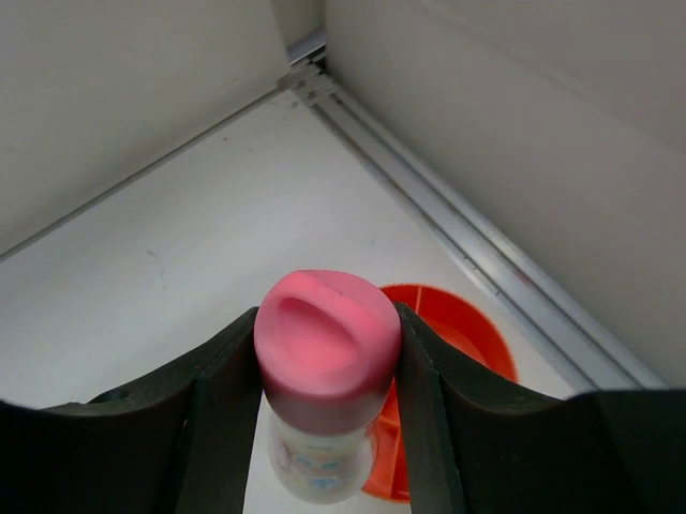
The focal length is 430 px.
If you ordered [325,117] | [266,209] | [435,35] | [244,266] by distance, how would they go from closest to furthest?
[435,35], [244,266], [266,209], [325,117]

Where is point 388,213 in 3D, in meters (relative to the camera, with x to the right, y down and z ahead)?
(0.047, -0.051, 0.462)

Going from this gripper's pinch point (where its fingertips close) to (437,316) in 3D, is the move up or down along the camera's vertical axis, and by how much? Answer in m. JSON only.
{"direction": "down", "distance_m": 0.024}

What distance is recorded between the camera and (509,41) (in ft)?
1.102

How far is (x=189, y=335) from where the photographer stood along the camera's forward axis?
0.433 meters

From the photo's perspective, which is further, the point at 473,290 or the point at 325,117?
the point at 325,117

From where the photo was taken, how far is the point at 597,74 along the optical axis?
28.4 cm

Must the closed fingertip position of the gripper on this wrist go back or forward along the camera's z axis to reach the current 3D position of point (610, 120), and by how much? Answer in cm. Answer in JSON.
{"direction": "forward", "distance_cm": 14.7}

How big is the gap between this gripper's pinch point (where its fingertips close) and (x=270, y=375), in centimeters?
4.0

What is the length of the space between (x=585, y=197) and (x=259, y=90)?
0.438 m

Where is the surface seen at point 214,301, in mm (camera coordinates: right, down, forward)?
(-137, 44, 446)

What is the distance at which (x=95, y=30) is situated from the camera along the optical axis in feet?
1.393

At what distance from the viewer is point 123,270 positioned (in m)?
0.483

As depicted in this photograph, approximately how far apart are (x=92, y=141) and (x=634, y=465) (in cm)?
59.6

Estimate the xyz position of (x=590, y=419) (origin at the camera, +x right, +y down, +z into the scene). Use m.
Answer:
(0.020, 0.013, 0.034)

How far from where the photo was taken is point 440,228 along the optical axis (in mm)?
468

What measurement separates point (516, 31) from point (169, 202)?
0.412 metres

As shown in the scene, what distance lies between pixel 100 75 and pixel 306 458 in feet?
1.580

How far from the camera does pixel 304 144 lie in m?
0.527

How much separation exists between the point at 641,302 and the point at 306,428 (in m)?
0.350

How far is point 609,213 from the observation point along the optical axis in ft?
1.123

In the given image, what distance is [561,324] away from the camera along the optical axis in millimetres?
401

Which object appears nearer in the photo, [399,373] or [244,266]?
[399,373]

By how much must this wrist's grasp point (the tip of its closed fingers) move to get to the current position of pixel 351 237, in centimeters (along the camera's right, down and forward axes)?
(1.1, -4.4, 30.7)

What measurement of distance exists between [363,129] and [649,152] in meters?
0.334

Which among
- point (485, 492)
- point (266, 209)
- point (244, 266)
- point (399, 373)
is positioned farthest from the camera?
point (266, 209)

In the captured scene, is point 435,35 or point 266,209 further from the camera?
point 266,209
